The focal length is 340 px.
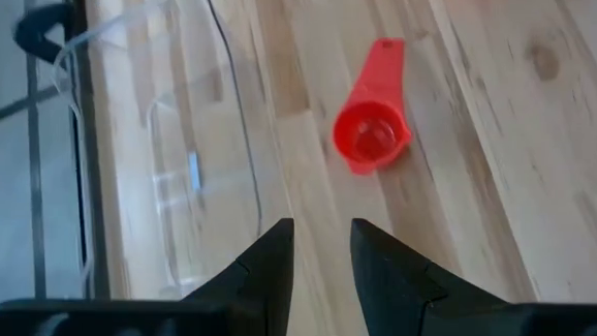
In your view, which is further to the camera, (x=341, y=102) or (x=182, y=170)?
(x=182, y=170)

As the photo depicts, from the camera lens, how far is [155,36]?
417 mm

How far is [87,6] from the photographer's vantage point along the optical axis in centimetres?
46.6

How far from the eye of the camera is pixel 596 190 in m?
0.251

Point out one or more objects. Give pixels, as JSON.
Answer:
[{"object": "clear basket", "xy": [169, 152]}]

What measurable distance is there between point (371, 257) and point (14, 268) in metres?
1.953

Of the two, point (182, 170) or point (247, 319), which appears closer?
point (247, 319)

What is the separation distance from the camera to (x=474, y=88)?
291 mm

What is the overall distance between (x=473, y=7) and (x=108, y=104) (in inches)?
16.53

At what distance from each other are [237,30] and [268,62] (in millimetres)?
60

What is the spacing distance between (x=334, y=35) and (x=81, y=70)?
0.334 meters

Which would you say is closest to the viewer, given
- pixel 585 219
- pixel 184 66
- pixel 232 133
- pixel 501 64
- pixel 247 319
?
pixel 247 319

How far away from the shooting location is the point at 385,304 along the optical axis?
7.6 cm

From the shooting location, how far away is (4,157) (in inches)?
63.93

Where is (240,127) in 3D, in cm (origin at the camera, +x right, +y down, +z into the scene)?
(-6.2, -4.3, 35.6)

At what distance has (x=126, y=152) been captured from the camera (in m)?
0.398

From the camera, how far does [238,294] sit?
0.059 m

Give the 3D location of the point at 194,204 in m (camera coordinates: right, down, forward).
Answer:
(-0.111, 0.039, 0.357)
